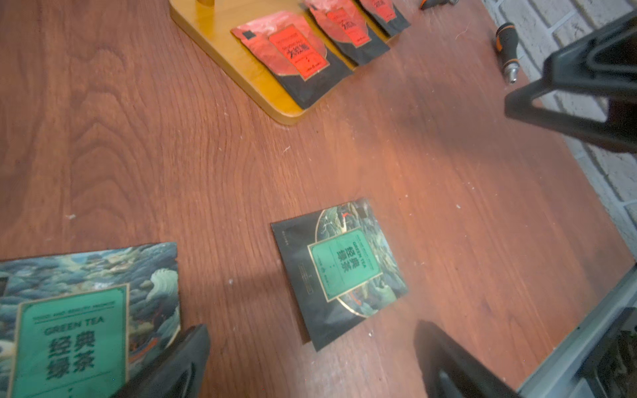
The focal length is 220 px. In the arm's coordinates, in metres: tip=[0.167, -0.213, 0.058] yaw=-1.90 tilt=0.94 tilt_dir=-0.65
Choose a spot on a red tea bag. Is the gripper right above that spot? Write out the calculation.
Red tea bag: pixel (277, 36)
Spot straight below the gripper: (279, 323)
Error right in the picture: about -0.021 m
Error up in the picture: about 0.222 m
Picture right, in the arm's axes = (cos(yaw), sin(yaw)) = (cos(-1.90), sin(-1.90)) = (-0.323, -0.946)
Picture up, in the arm's axes = (-sin(yaw), cos(yaw)) = (0.946, -0.323)
Move = error right * picture right + error up * picture up = -0.021 * (-0.323, -0.946) + 0.222 * (0.946, -0.323) = (0.217, -0.052) m
Target = tip + move = (0.167, -0.213) + (0.217, -0.052) = (0.384, -0.265) m
Length of the move = sqrt(0.217^2 + (-0.052)^2) = 0.223 m
Lined up (within 0.02 m)? 0.223 >= 0.02, so no
